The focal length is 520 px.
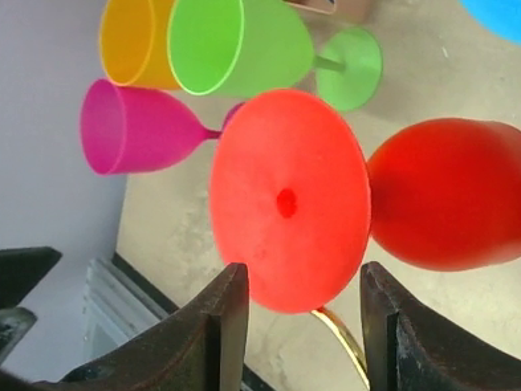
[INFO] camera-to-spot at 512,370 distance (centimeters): 7
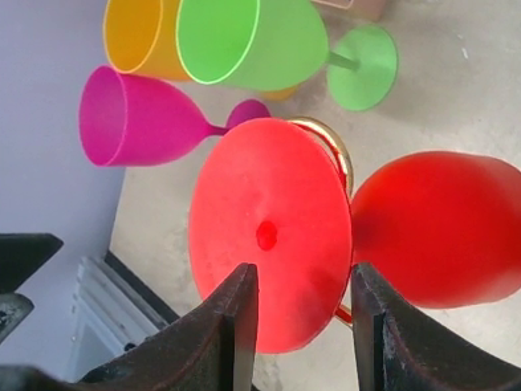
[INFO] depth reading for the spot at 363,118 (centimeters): 46
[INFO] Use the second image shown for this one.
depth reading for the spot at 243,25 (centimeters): 39
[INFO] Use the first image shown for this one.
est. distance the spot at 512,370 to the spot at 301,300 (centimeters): 10
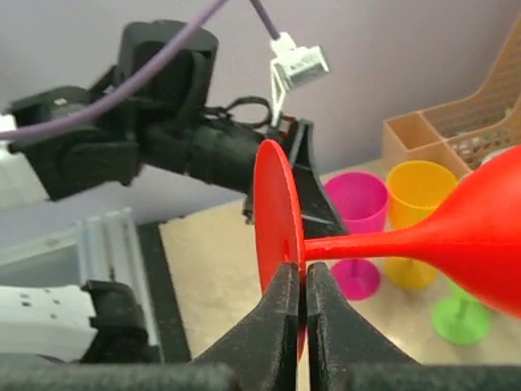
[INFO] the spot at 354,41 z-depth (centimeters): 78
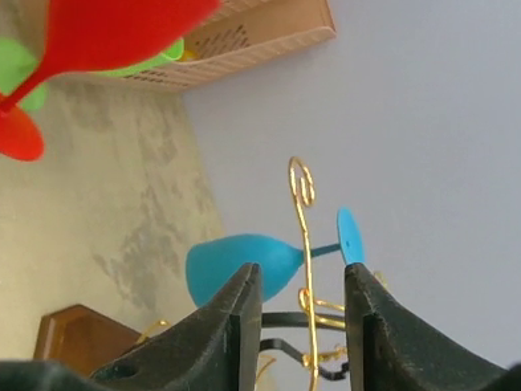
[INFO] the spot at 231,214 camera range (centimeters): 89
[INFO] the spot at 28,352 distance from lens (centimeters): 46
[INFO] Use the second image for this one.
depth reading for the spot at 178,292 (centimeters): 65
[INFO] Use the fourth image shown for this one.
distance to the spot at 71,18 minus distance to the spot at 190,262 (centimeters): -21
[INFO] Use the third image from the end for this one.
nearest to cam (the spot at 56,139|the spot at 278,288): spot at 278,288
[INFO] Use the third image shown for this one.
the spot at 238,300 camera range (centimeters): 72
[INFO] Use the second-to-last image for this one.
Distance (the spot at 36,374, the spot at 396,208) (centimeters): 60
